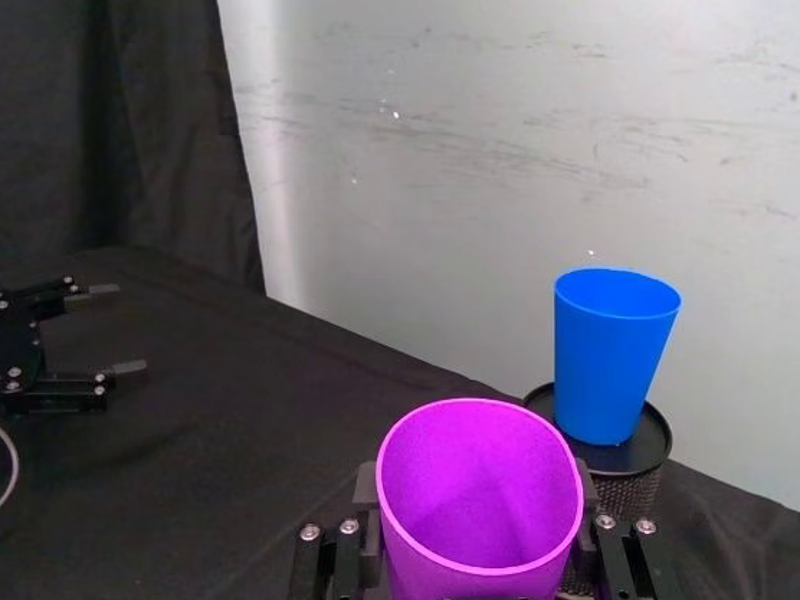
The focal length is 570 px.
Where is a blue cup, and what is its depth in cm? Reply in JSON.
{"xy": [628, 321], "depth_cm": 26.2}
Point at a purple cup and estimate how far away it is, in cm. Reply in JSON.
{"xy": [481, 497], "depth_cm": 17.2}
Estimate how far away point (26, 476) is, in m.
0.399
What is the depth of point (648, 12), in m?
0.606
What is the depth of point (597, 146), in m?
0.686
